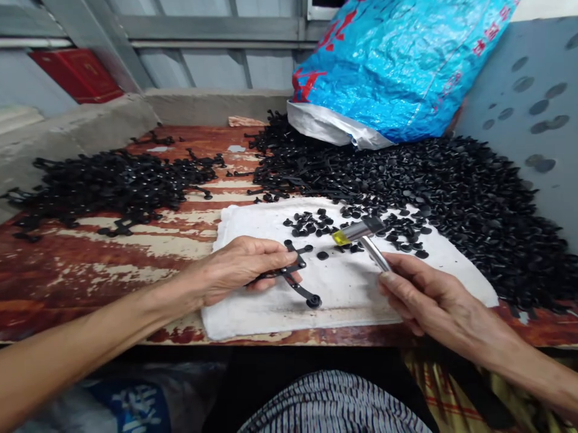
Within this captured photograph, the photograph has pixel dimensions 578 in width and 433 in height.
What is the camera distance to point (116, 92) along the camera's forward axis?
1.978 feet

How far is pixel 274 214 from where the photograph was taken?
0.330m

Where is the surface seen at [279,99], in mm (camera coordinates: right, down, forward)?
(-33, -532, 653)

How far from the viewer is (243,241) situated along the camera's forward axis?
0.648 feet

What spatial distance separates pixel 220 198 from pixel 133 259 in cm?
19.4

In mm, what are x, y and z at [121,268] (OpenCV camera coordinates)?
(-244, 101, 288)

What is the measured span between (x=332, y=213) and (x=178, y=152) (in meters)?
0.521

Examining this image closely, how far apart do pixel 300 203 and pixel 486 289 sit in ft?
0.974

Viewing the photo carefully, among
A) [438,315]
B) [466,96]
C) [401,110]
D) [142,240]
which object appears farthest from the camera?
[466,96]

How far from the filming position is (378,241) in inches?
11.04

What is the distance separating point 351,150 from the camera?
440 millimetres

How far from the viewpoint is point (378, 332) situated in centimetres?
20.7

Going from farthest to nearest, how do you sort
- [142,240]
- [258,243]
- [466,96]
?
[466,96]
[142,240]
[258,243]

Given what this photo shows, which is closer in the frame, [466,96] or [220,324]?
[220,324]

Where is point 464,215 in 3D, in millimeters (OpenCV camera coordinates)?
(290, -2, 291)

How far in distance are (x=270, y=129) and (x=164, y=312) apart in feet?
2.136

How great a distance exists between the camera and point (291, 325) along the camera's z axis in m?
0.210

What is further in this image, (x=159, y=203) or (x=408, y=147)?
(x=408, y=147)

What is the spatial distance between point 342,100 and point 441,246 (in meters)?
0.406

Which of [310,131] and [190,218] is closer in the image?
[190,218]

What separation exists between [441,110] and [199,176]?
1.824 ft

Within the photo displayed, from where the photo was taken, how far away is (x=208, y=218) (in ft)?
1.169

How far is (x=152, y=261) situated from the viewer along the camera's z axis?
0.964 feet
